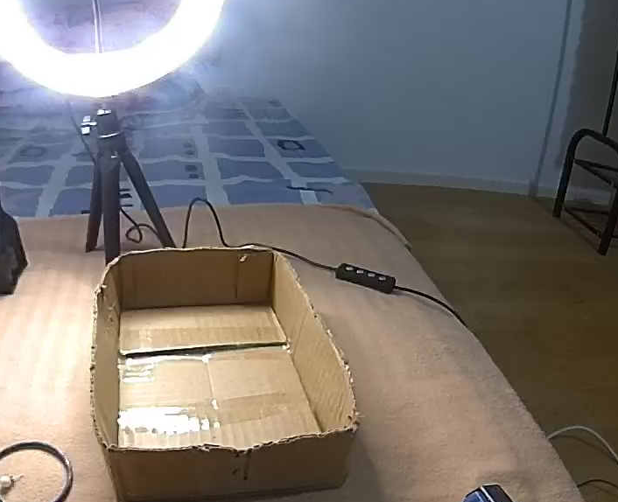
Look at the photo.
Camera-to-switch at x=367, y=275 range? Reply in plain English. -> It's roughly 0.619 m from the lens.
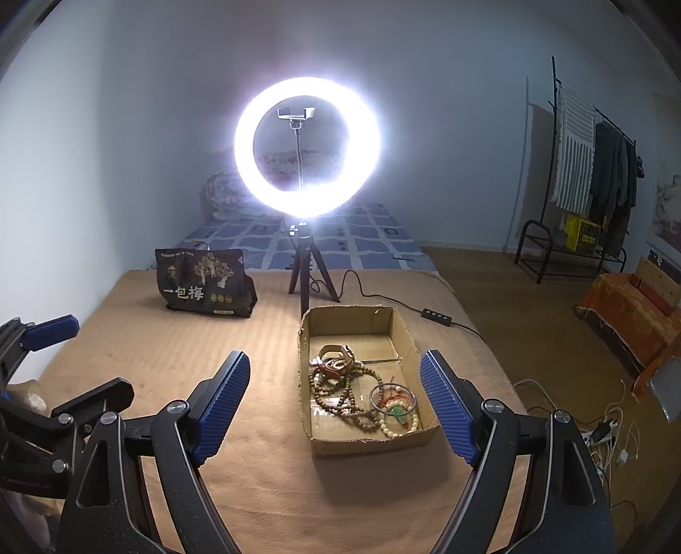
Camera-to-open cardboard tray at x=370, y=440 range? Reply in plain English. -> It's roughly 0.241 m from the lens.
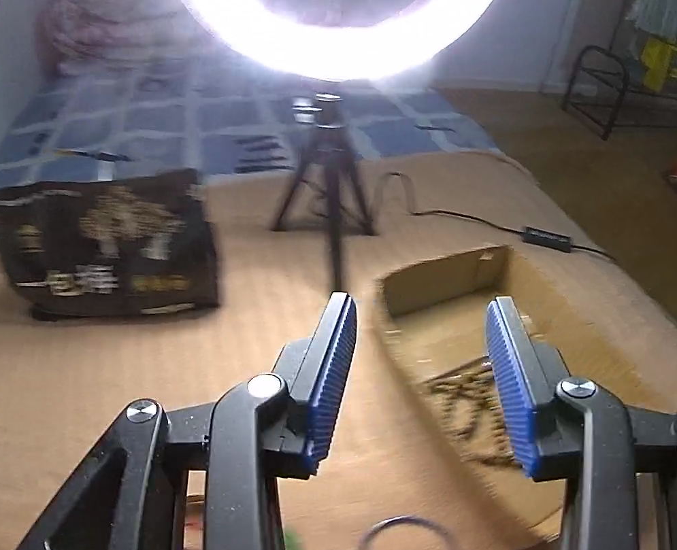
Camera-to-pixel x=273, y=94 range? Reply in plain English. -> It's roughly 0.806 m from the lens.
